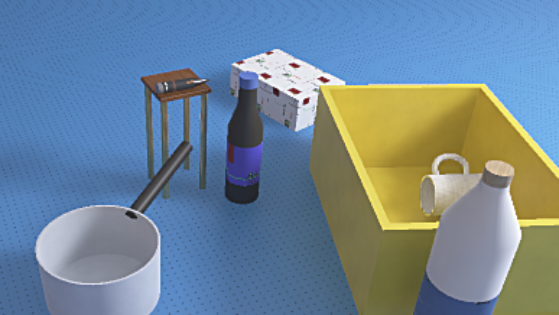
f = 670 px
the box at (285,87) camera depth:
138.5 cm
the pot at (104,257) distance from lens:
100.7 cm
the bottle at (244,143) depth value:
109.2 cm
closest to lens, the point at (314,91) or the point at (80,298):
the point at (80,298)
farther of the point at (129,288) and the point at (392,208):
the point at (392,208)
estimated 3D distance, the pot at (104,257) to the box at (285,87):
55.7 cm
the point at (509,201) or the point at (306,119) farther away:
the point at (306,119)
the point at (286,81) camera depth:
140.8 cm
